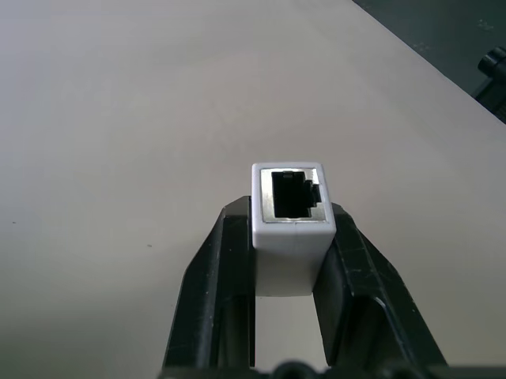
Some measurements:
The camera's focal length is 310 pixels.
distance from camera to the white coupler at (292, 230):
3 inches
